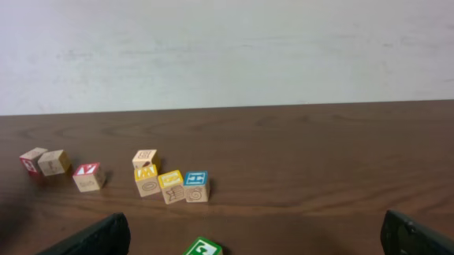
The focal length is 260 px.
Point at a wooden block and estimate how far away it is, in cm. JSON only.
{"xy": [90, 174], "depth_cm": 36.4}
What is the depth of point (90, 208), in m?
0.345
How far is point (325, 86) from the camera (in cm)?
57.4
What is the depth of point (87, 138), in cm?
51.5
